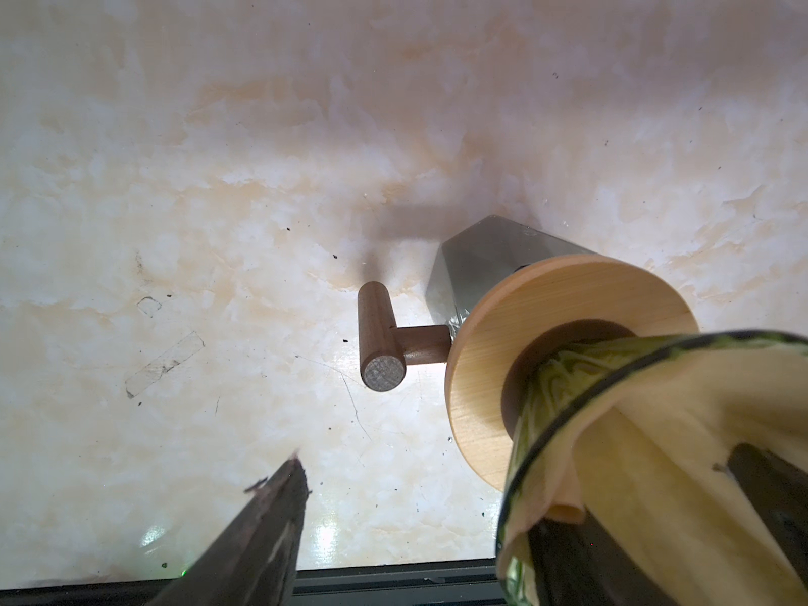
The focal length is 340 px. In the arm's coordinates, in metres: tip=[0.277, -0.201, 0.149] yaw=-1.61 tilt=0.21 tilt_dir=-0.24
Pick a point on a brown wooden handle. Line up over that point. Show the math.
Brown wooden handle: at (392, 348)
Spot straight below the gripper: (401, 386)
Error right in the picture ≈ -0.004 m
Error up in the picture ≈ 0.016 m
Picture right, in the arm's axes = (cos(yaw), sin(yaw)) = (cos(-1.61), sin(-1.61)) = (-0.039, -0.999)
Picture up, in the arm's axes = (-sin(yaw), cos(yaw)) = (0.999, -0.039)
Move = error right · picture right + error up · picture up = -0.004 · (-0.039, -0.999) + 0.016 · (0.999, -0.039) = (0.016, 0.003) m
Goal = tip + move = (0.277, -0.201) + (0.016, 0.003) = (0.293, -0.198) m
Length of the move = √(0.016² + 0.003²) = 0.016 m
Already lined up (within 0.02 m)? 0.016 < 0.02, so yes
